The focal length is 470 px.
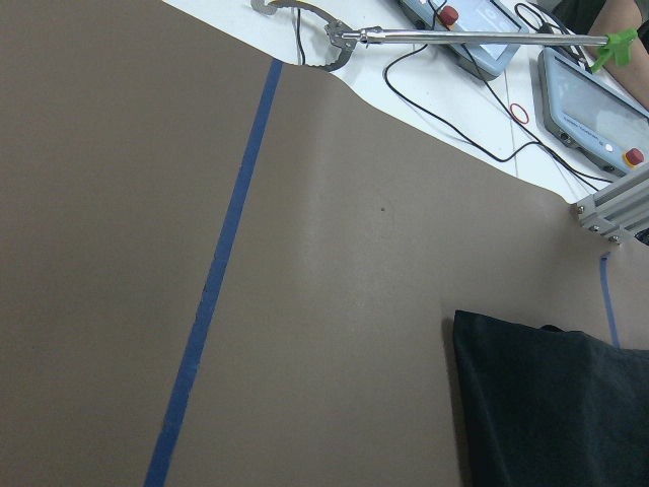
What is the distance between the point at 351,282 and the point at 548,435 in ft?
0.648

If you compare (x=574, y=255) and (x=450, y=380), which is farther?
(x=574, y=255)

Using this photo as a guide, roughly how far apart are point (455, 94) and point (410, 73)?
85 mm

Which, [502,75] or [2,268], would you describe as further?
[502,75]

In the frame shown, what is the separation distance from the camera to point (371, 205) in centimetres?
39.9

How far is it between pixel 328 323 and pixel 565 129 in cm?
65.6

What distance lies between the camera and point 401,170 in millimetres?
434

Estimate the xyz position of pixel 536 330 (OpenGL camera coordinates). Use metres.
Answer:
(0.185, -0.073, -0.411)

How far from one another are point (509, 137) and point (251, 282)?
580 millimetres

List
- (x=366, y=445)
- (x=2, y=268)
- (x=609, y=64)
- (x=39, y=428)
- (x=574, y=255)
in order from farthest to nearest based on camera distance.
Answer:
1. (x=609, y=64)
2. (x=574, y=255)
3. (x=366, y=445)
4. (x=2, y=268)
5. (x=39, y=428)

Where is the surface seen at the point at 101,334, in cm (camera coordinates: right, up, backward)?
(-12.4, -4.9, -26.3)

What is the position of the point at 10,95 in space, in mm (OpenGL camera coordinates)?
(-200, 96, -299)

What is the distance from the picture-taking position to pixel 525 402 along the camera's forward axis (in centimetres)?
37.4

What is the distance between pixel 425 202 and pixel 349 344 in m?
0.166

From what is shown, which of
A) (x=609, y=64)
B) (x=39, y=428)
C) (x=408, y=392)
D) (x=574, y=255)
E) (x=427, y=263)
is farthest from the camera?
(x=609, y=64)

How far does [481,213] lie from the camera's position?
46.0cm

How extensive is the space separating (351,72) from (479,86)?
0.839 ft

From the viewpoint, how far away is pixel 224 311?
0.984 feet

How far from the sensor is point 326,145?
15.92 inches

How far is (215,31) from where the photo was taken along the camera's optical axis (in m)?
0.405

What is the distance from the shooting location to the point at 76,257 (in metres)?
0.274

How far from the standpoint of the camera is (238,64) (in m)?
0.400

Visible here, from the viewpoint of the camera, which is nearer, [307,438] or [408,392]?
[307,438]
